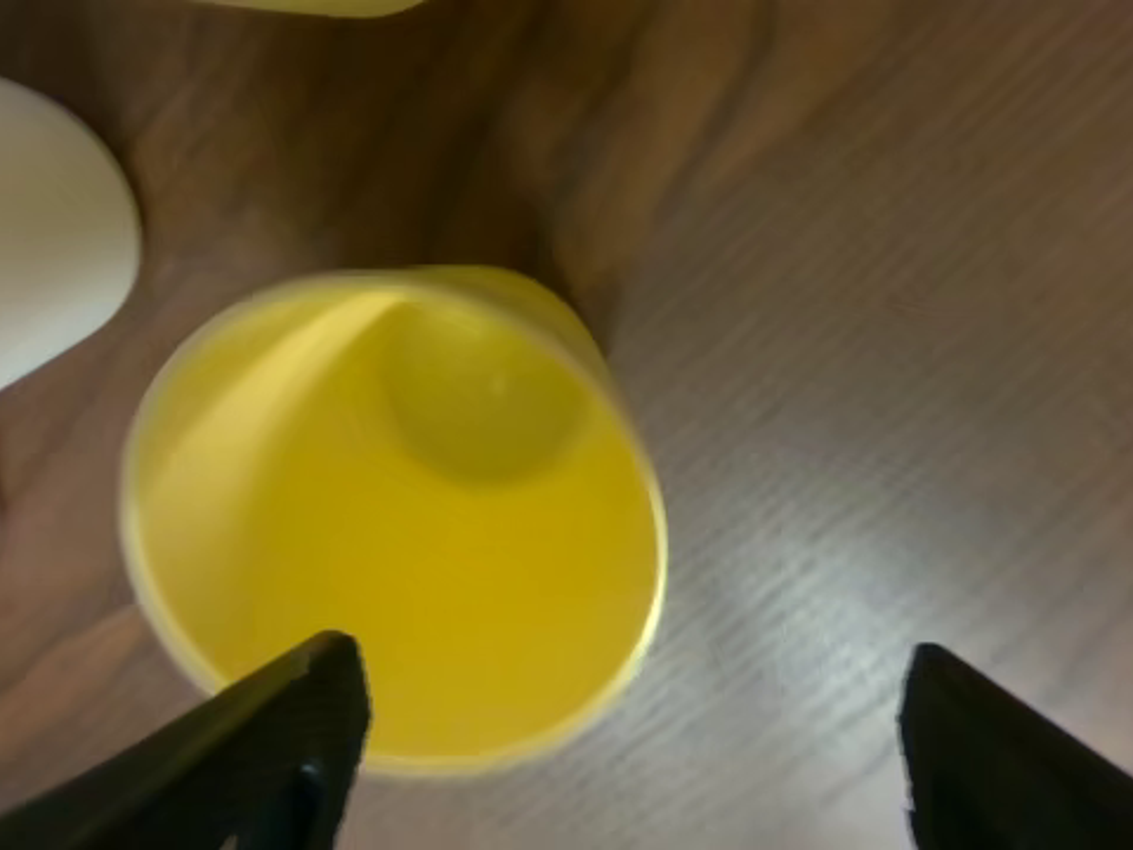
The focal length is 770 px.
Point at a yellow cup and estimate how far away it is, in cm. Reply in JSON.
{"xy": [390, 492], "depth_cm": 17.9}
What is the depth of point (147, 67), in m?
0.16
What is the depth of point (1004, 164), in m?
0.17
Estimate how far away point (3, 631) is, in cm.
20.5
